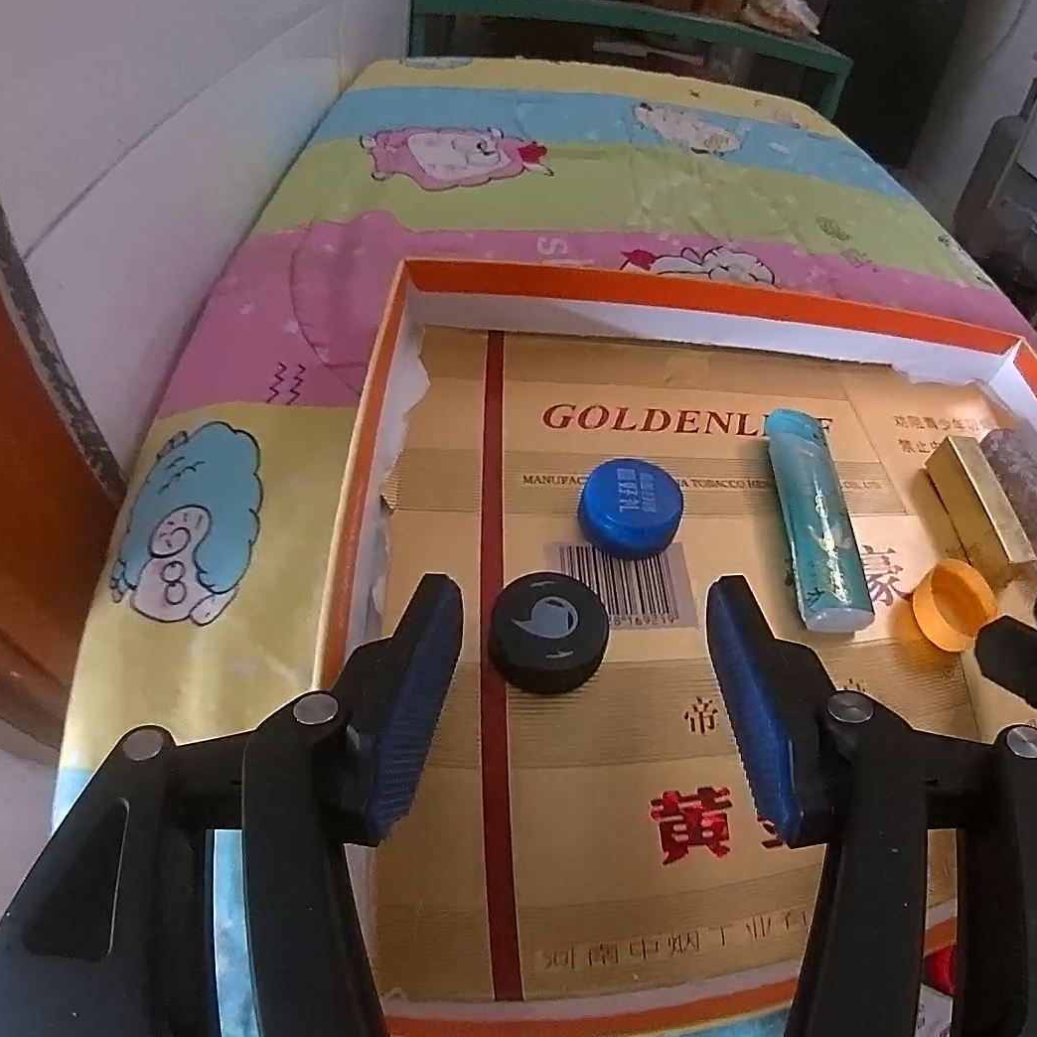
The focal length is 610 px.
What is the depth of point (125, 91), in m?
0.155
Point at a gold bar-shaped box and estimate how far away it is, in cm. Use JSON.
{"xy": [977, 505], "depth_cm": 19.4}
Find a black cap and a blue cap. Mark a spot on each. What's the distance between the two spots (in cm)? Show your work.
Black cap: pixel (547, 621), depth ≈ 14.3 cm
Blue cap: pixel (630, 505), depth ≈ 17.1 cm
Offset across the image ≈ 3.3 cm
Depth offset = 17.1 - 14.3 = 2.8 cm
Straight-line distance = √(offset across the image² + depth offset²) = √(3.3² + 2.8²) = 4.3 cm
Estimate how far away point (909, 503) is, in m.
0.209
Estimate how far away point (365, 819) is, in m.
0.061
